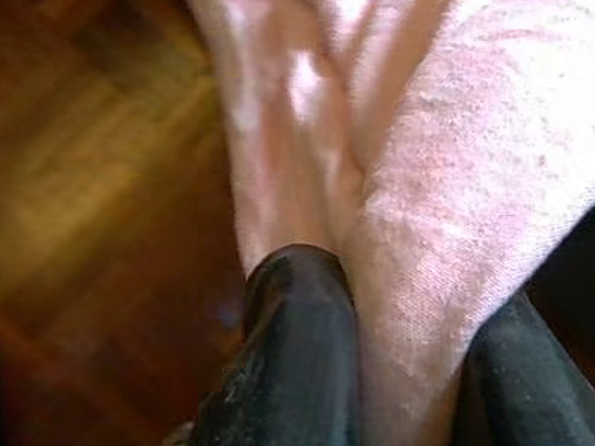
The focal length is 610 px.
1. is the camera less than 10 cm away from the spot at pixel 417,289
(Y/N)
Y
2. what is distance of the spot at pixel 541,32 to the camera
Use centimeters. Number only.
7.6
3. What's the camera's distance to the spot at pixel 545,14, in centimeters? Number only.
7.8
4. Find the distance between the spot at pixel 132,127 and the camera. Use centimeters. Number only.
68.4
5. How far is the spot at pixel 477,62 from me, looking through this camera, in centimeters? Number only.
7.6
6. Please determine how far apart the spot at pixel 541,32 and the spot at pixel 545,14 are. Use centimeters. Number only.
0.4
